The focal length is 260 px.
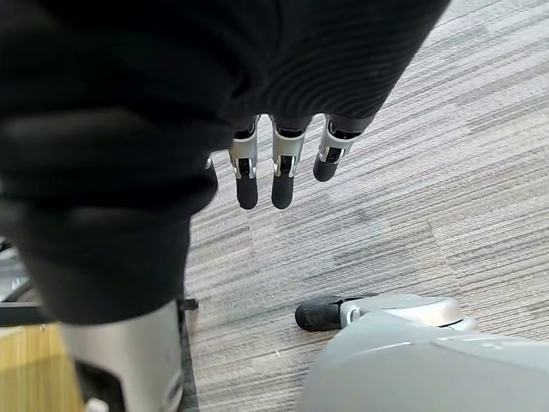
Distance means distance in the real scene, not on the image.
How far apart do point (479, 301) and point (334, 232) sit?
0.255 m

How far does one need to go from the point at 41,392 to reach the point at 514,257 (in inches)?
27.83

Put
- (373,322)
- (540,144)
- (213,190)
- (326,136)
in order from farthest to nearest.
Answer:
(540,144) > (373,322) > (326,136) > (213,190)

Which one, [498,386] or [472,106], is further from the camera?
[472,106]

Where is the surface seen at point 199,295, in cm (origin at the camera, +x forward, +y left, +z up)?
(57.7, 15.1, -18.0)

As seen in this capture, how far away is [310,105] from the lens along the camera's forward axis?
7.6cm

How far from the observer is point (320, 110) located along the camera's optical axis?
0.080m

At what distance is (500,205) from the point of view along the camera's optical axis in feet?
1.428

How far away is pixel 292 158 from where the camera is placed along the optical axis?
14.5cm

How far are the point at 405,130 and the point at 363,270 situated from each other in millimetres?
293

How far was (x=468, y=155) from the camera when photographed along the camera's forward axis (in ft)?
1.537

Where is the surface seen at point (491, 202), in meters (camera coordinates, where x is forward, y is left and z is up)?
(0.441, -0.388, 0.023)

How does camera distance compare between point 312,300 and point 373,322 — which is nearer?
point 373,322

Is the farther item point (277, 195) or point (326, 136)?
point (277, 195)

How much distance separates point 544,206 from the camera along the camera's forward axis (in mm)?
413

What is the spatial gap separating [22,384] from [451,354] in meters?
0.444

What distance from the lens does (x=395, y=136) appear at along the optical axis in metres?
0.522

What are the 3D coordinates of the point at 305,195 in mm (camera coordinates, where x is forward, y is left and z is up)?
(552, -83, 44)

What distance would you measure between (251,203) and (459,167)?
47.5cm

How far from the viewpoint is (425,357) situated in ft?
0.323

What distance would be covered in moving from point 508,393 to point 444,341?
0.027 m

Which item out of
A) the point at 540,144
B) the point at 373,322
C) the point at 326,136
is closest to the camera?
the point at 326,136

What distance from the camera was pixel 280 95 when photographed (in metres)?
0.069
